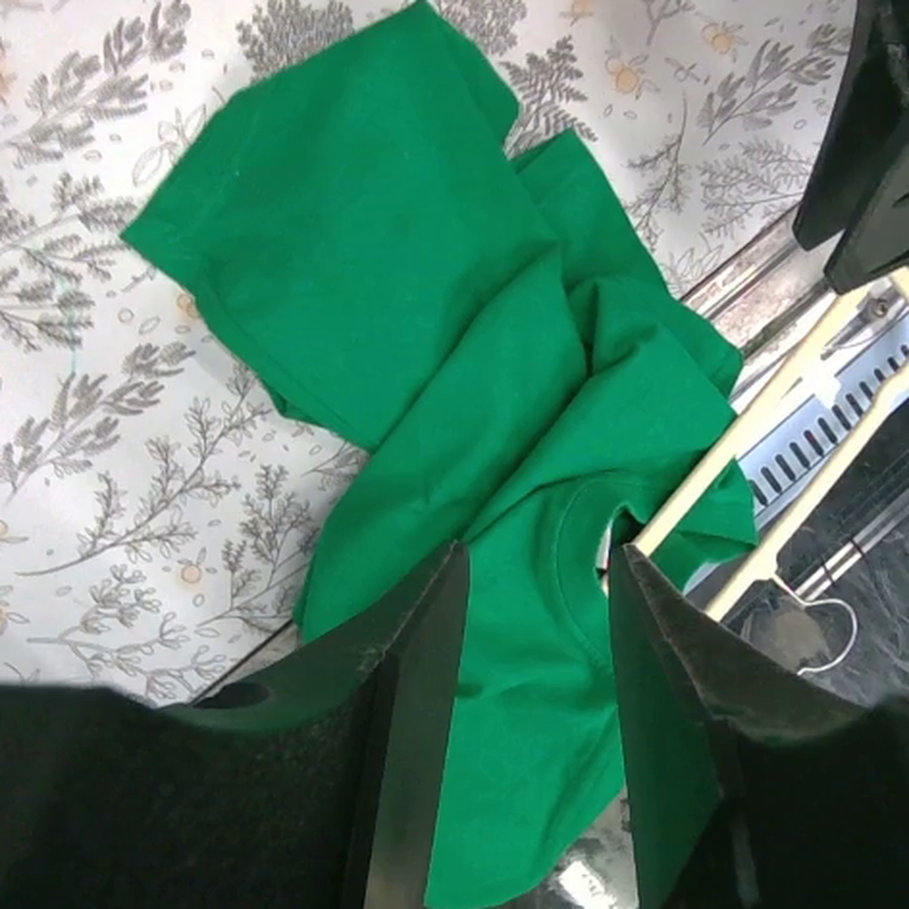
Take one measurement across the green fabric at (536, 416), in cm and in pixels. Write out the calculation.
True size ≈ 21.5 cm
Opposite edges: (334, 511), (716, 333)
Apparent size = sqrt((716 - 334)^2 + (511 - 333)^2) = 421 px
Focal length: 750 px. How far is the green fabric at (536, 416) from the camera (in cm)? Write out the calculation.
Depth = focal length * true size / apparent size = 750 * 21.5 / 421 = 38.3 cm
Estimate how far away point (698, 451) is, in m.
0.388
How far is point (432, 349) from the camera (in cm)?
34.9
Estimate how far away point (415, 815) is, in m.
0.099
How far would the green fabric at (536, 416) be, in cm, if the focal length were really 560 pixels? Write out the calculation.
Depth = focal length * true size / apparent size = 560 * 21.5 / 421 = 28.6 cm
